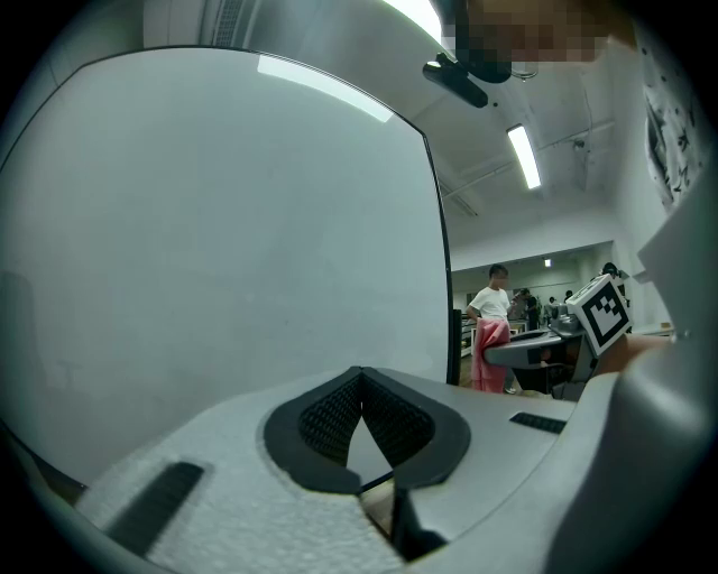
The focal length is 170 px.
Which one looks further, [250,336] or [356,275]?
[356,275]

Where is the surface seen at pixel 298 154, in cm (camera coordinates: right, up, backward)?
(-9.3, 20.0, -21.2)

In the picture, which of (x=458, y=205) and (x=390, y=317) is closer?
(x=390, y=317)

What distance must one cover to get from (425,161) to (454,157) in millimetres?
2703

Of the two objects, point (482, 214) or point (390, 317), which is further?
point (482, 214)

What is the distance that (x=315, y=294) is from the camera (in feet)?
0.68

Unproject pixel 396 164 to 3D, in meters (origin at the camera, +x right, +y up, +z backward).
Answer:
(0.082, 0.275, -0.332)

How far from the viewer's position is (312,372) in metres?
0.19

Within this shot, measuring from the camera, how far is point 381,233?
0.28 meters

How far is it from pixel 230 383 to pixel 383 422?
16.6cm

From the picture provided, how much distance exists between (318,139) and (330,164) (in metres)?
0.06

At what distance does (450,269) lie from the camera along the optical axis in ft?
1.24

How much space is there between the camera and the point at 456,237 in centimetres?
387.1

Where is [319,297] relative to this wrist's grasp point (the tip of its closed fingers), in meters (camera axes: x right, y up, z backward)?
(-0.059, 0.037, -0.099)

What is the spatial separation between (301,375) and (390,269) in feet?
0.67

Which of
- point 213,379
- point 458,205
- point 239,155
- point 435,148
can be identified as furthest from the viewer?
point 458,205

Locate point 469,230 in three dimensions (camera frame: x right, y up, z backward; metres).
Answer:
(2.650, 1.329, -3.593)

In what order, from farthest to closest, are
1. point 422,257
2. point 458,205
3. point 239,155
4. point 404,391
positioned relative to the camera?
point 458,205 > point 422,257 > point 239,155 > point 404,391

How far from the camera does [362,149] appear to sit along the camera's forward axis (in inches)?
11.14

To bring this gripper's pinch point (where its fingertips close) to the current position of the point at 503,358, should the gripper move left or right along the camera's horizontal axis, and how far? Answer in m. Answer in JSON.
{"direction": "right", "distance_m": 0.176}

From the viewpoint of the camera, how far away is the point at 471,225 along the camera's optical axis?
3541mm

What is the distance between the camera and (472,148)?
6.058 feet

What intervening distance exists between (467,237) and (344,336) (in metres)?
4.50

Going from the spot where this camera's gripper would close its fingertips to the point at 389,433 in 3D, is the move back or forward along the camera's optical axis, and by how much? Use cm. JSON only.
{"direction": "back", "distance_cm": 3.7}

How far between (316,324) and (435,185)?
471mm

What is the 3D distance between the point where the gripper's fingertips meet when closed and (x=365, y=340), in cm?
12.9

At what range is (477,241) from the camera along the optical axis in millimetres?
3478
